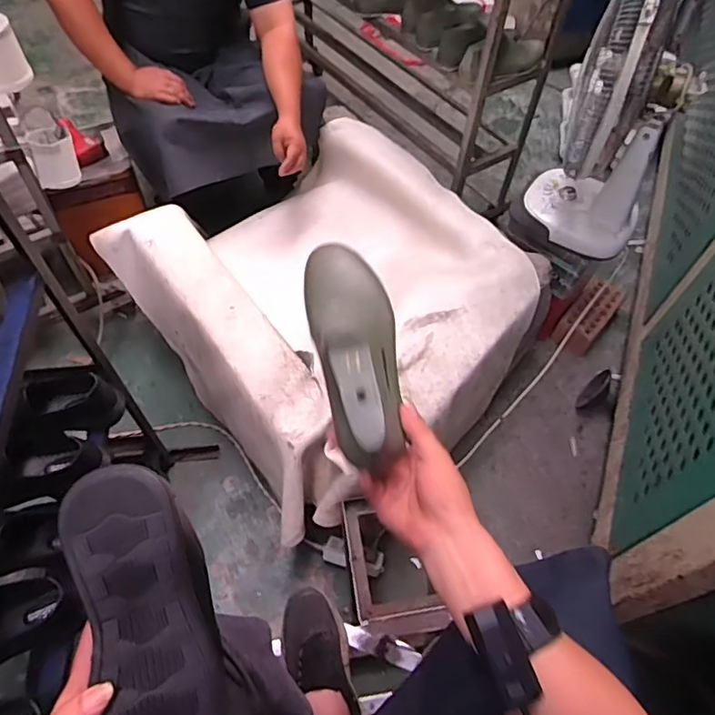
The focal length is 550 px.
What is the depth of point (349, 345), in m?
0.510
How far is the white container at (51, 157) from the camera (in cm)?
122.4
